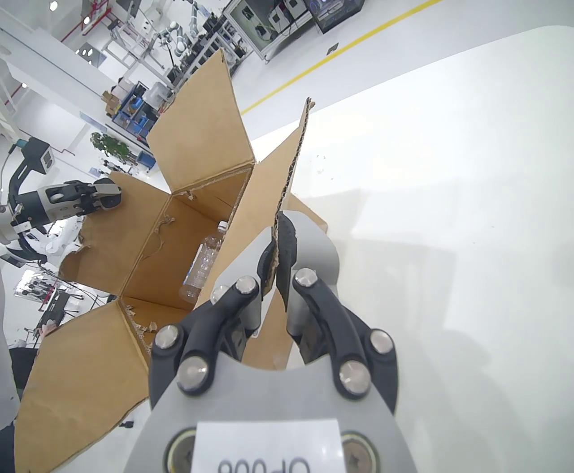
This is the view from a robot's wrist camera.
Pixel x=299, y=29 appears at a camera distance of 2.80m.
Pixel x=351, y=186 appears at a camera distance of 0.34m.
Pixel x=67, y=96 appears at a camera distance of 4.04m.
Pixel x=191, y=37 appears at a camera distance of 3.94m.
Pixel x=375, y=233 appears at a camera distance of 0.28m.
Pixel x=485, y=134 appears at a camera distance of 0.23m.
